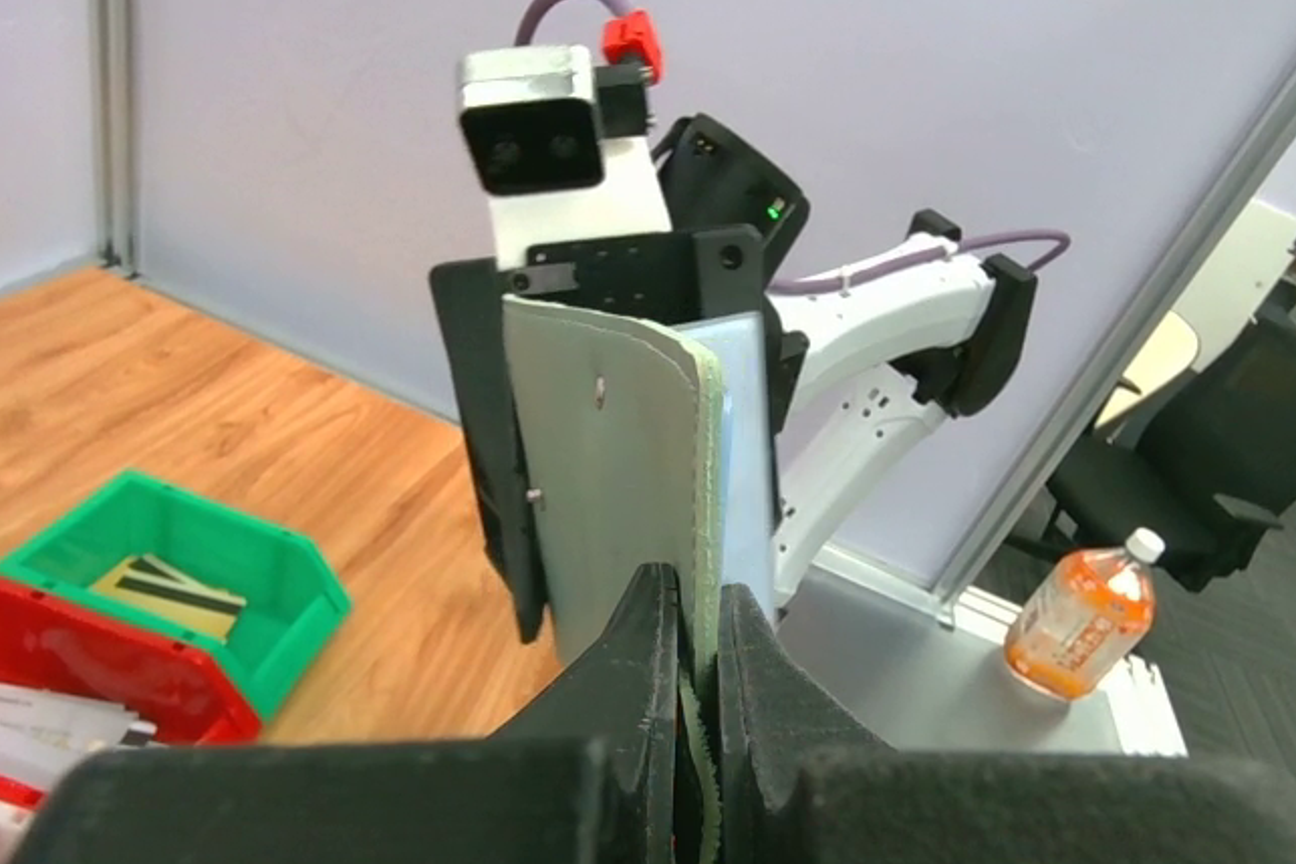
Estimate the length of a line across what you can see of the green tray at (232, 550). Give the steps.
Real span: about 18.4 cm
Edges: (74, 511), (320, 649)
Span in pixels = sqrt((320 - 74)^2 + (649 - 511)^2) = 282 px
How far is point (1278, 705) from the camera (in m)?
2.769
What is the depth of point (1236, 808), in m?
0.033
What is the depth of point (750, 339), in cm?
26.7
